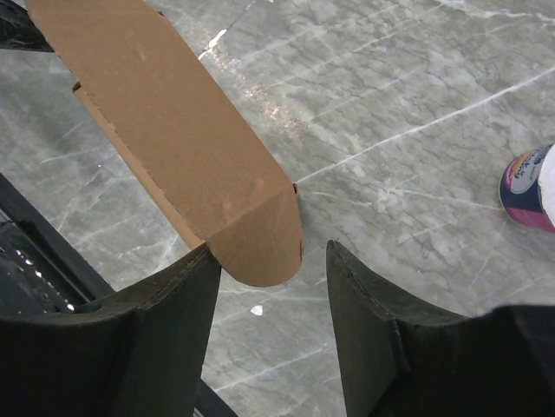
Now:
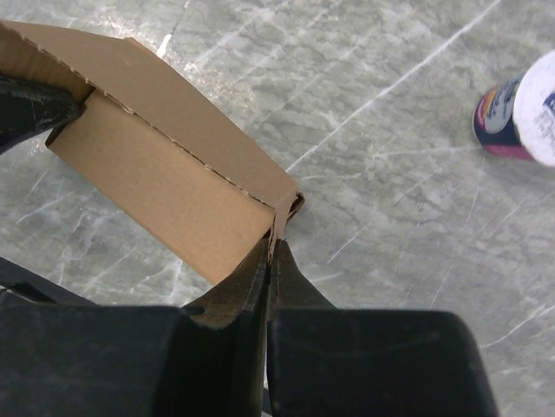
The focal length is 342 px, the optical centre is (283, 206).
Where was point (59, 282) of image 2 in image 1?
[58, 228]
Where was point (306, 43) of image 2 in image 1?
[349, 65]
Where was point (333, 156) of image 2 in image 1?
[348, 179]
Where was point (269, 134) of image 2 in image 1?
[291, 141]
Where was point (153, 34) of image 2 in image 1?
[211, 26]
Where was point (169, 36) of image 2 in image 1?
[225, 30]
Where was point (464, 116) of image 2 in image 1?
[492, 174]
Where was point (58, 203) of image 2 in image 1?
[81, 155]
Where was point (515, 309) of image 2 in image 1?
hidden
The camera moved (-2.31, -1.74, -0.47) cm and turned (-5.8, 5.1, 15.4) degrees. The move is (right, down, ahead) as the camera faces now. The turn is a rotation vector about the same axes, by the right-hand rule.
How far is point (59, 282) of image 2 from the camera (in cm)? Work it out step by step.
Match in image 1: (58, 228)
Lens distortion: small
With the camera's turn undone = (58, 228) rotated by (5.8, -5.1, -15.4) degrees = (25, 260)
Shift in x = 25 - 59 = -34 px
Pixels from centre = 25 - 283 = -258 px
Depth = (focal length * move right - pixels from centre * move ahead) / shift = (342 * (-2.31) - (-258) * (-0.47)) / (-34) = (-790.02 - 121.26) / (-34) = -911.28 / (-34) = 26.8 cm
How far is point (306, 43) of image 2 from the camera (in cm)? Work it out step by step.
Match in image 1: (349, 65)
Lens distortion: small
With the camera's turn undone = (349, 65) rotated by (5.8, -5.1, -15.4) degrees = (275, 15)
Shift in x = 275 - 306 = -31 px
Pixels from centre = 275 - 283 = -8 px
Depth = (focal length * move right - pixels from centre * move ahead) / shift = (342 * (-2.31) - (-8) * (-0.47)) / (-31) = (-790.02 - 3.76) / (-31) = -793.78 / (-31) = 25.6 cm
